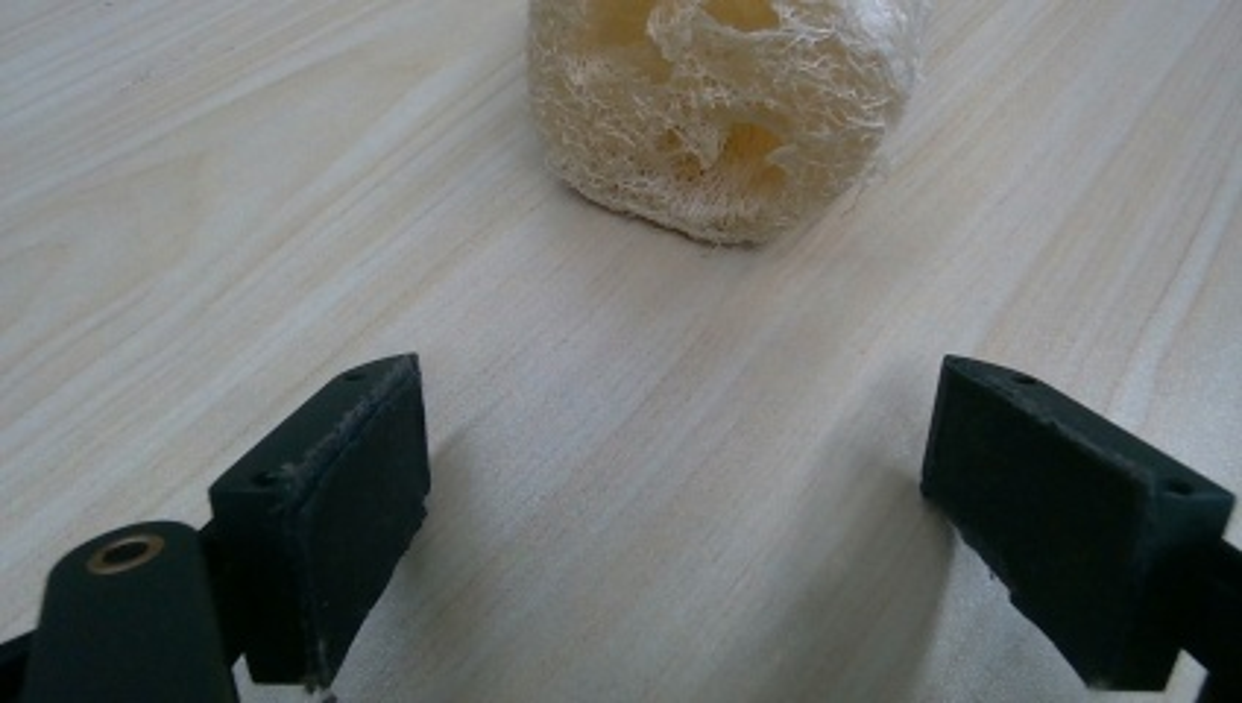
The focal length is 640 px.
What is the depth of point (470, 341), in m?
0.12
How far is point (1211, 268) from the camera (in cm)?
12.6
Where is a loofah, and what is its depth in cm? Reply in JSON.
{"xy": [727, 112], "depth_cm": 9.8}
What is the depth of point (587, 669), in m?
0.09
